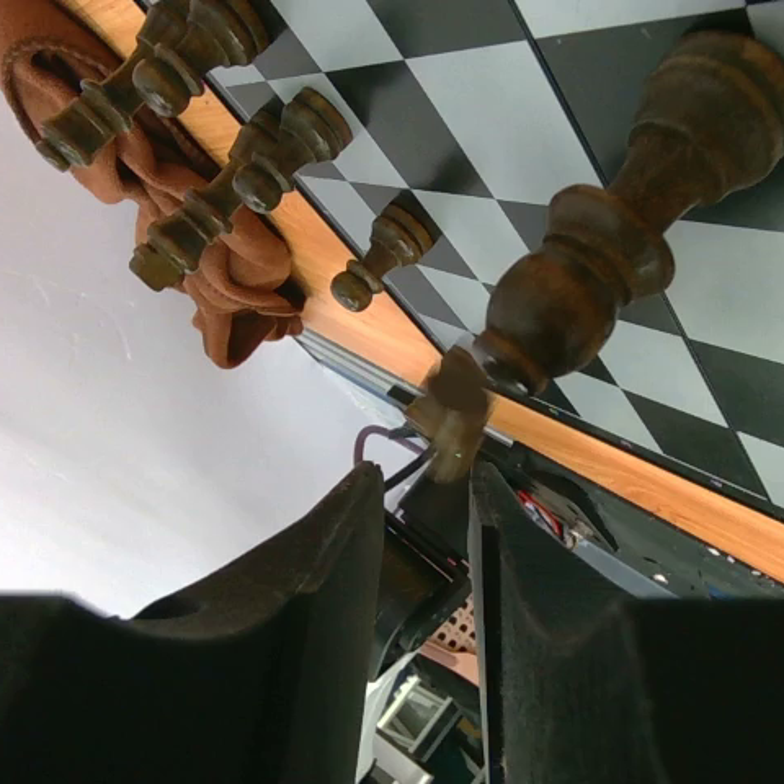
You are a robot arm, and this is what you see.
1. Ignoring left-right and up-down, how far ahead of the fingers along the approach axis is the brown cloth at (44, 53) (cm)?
I'd say 21.0 centimetres.
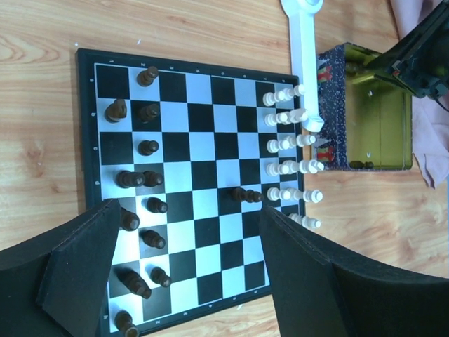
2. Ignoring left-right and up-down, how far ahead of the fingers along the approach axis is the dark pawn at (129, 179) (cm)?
I'd say 8.7 centimetres.
